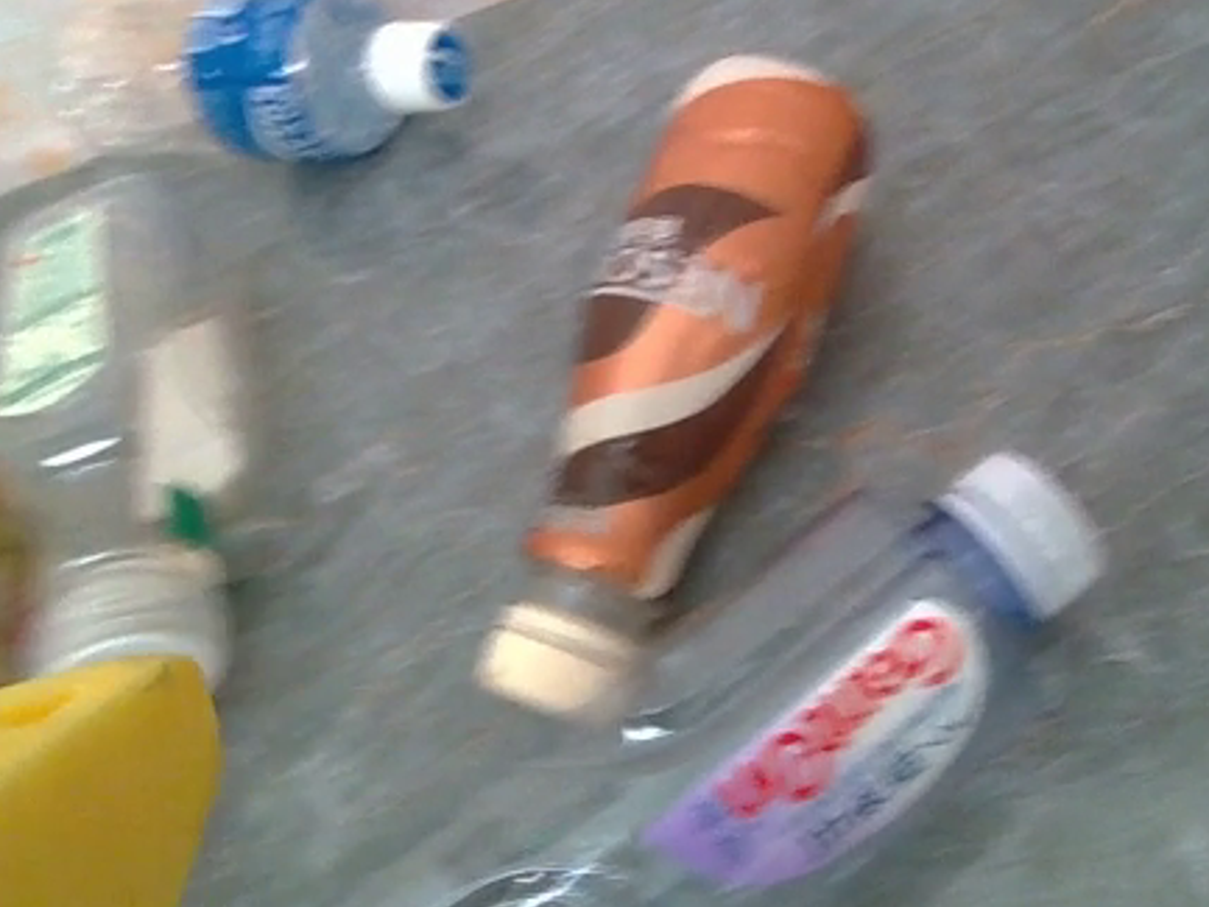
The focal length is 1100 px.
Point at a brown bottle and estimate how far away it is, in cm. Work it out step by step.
Location: (696, 336)
Edge pixels: (527, 708), (813, 72)
Span in pixels = √((813 - 527)² + (708 - 72)²) = 697 px
Real span ≈ 16.3 cm
Depth = focal length × real span / span in pixels = 1100 × 16.3 / 697 = 25.7 cm
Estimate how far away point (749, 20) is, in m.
0.40
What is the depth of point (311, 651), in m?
0.28
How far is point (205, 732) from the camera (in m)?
0.09
